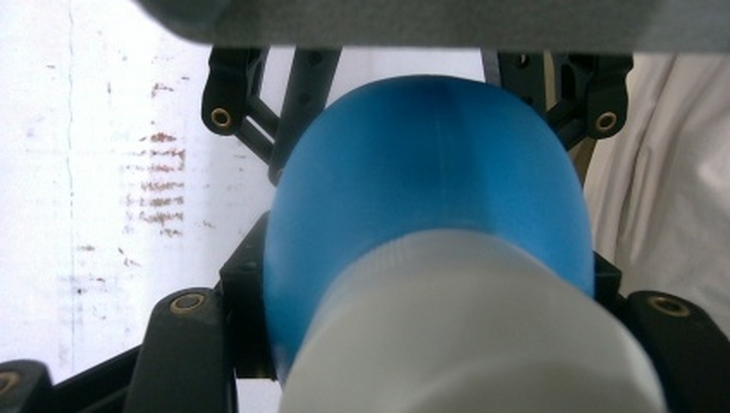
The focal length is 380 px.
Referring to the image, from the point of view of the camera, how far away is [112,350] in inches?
10.60

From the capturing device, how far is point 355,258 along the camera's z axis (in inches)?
2.70

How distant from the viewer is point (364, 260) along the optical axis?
0.065 meters

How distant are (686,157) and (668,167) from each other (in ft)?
0.050

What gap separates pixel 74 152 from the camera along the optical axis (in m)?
0.256

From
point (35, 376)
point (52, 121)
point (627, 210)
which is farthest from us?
point (627, 210)

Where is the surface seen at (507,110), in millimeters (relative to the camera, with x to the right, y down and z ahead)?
(32, -22, 84)

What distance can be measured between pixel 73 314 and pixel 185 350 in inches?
10.62

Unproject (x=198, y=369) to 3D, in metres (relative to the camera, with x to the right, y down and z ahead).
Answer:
(-0.028, 0.027, 0.063)

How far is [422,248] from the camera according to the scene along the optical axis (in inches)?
2.43

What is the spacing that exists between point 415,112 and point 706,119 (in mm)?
327

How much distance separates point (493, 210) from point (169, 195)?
0.821 ft

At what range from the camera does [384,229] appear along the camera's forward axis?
6.9cm

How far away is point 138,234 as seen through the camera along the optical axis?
0.863ft

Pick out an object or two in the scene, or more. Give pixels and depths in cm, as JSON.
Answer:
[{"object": "white cap", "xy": [463, 336], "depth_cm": 4.7}]

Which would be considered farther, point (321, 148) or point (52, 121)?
point (52, 121)

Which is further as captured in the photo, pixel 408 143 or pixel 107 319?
pixel 107 319

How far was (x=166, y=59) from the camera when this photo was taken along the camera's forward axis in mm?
254
